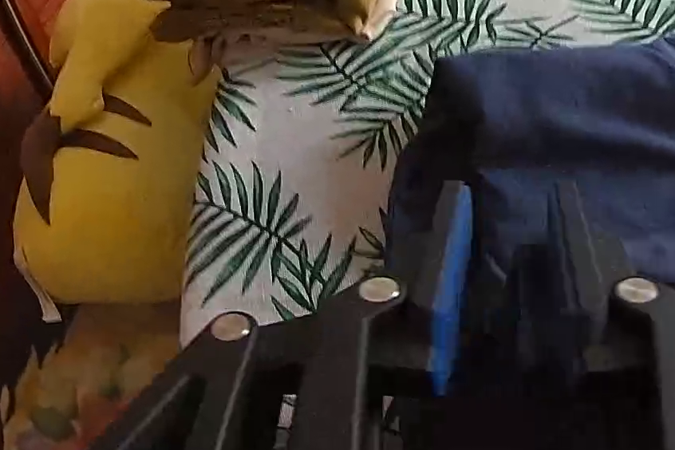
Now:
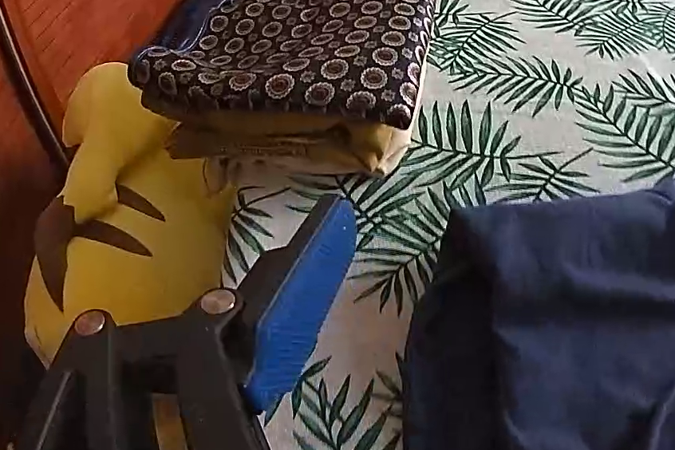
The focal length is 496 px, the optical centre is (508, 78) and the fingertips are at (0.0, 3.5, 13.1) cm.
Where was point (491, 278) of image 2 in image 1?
[474, 124]
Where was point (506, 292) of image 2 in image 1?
[489, 136]
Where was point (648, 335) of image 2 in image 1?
[636, 182]
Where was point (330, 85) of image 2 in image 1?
out of view
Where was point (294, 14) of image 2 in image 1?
out of view
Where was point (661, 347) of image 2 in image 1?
[650, 194]
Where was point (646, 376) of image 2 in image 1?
[635, 221]
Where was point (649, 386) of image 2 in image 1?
[638, 232]
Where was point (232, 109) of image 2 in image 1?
out of view
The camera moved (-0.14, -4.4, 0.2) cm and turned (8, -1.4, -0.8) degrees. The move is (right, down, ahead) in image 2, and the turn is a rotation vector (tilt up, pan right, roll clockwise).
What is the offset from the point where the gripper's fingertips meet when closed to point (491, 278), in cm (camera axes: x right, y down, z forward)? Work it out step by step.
In image 1: (474, 124)
Lens distortion: too large to triangulate
Depth by eye ≈ 22.0 cm
Right of the camera ≈ -0.8 cm
Down from the camera ≈ 9.4 cm
From the fingertips = (right, down, depth) − fingertips = (-0.8, 9.4, 22.0) − (0.0, 3.5, 13.1) = (-0.8, 5.9, 8.9) cm
Between the fingers? no
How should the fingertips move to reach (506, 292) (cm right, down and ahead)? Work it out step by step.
In image 1: (489, 136)
Lens distortion: too large to triangulate
Depth by eye ≈ 21.5 cm
Right of the camera ≈ -0.1 cm
Down from the camera ≈ 9.9 cm
From the fingertips = (right, down, depth) − fingertips = (-0.1, 9.9, 21.5) − (0.0, 3.5, 13.1) = (-0.1, 6.4, 8.4) cm
Between the fingers? no
